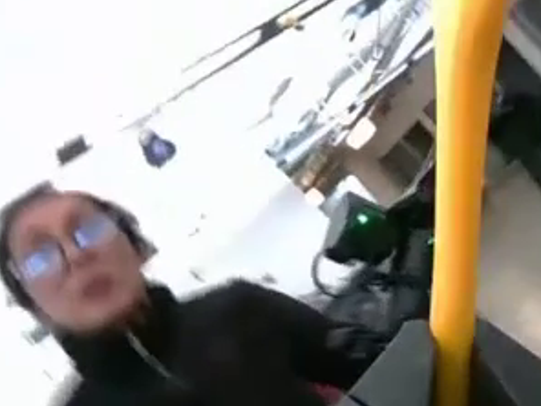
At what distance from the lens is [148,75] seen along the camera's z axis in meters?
3.809

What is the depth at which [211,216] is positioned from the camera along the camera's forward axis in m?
4.145

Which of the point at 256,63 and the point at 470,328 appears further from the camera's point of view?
the point at 256,63

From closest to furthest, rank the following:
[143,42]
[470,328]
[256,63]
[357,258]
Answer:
1. [470,328]
2. [357,258]
3. [143,42]
4. [256,63]

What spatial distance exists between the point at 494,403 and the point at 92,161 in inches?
158.95

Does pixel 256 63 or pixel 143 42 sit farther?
pixel 256 63

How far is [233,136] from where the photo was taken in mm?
4214

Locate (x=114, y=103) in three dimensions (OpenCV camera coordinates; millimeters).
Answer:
(-894, -581, 3798)

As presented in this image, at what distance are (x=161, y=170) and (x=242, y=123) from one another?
2.057 ft

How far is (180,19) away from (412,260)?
3364 millimetres

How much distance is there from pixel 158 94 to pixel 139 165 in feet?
1.536

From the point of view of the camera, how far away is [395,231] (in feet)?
2.063

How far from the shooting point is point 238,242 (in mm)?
4110

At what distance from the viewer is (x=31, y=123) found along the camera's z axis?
353.0cm

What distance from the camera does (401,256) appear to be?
0.627 metres

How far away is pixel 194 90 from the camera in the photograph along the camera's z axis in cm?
408.9

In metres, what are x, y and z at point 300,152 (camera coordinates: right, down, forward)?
(0.233, -0.354, 4.301)

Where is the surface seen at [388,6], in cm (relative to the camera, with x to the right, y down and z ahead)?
(92.3, -152.0, 459.5)

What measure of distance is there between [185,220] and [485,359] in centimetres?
407.2

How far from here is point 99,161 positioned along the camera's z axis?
396.4 centimetres

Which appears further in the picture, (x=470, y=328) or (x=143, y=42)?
(x=143, y=42)

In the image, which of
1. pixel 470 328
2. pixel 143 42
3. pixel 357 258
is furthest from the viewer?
pixel 143 42

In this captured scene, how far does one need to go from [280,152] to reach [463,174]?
4188mm
